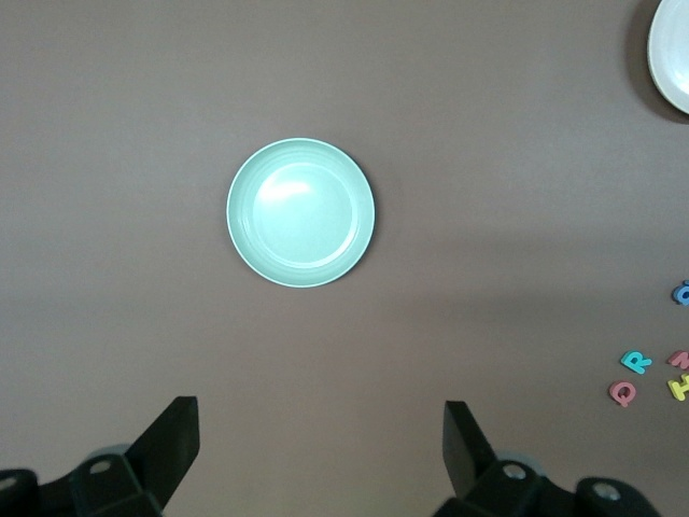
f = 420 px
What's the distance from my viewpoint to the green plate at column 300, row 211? 58.1 cm
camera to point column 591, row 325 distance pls 59.7 cm
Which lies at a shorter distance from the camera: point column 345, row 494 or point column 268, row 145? Point column 268, row 145
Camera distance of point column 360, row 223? 57.4 cm
